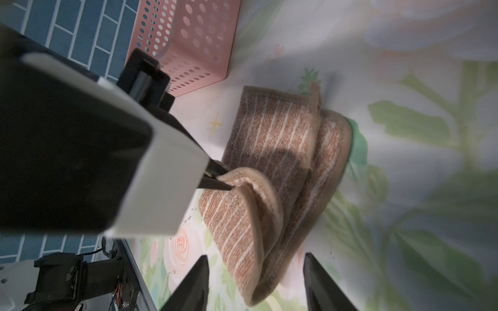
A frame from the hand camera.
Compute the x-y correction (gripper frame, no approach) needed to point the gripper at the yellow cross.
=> left by 0.052 m and up by 0.018 m
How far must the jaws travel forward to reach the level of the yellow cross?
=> 0.185 m
